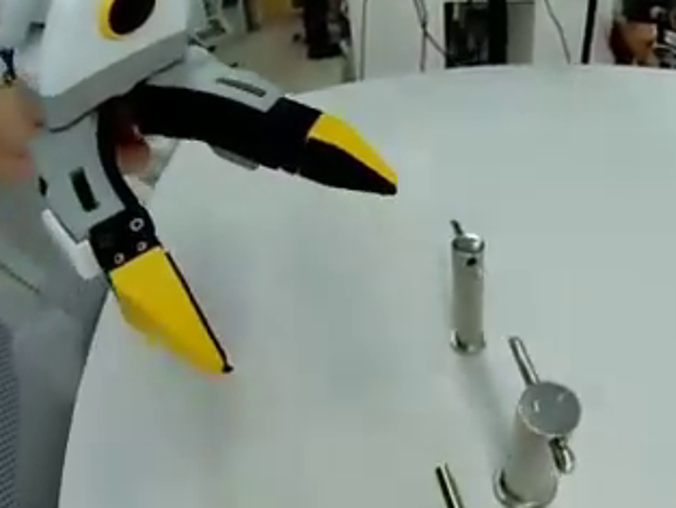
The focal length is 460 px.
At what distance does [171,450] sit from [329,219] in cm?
18.5

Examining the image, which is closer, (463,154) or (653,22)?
(463,154)

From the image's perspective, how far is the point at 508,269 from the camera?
25.3 centimetres

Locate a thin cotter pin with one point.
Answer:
[454, 504]

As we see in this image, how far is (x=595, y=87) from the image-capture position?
46.3cm

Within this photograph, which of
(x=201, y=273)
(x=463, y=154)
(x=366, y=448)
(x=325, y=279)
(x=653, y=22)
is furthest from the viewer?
(x=653, y=22)

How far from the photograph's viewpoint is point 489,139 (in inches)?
14.95

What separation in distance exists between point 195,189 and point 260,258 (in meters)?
0.15

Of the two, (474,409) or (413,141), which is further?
(413,141)

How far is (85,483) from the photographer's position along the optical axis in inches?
8.08

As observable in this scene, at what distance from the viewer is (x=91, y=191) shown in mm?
157

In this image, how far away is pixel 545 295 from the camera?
0.762ft

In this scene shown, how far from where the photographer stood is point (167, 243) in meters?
0.35

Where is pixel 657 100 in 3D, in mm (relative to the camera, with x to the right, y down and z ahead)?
(355, -205, 430)

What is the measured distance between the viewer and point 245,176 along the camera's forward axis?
409mm

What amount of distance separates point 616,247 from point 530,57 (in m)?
1.98

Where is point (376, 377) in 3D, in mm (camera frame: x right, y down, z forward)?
(18, 59, 215)

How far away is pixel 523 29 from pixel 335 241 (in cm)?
198.6
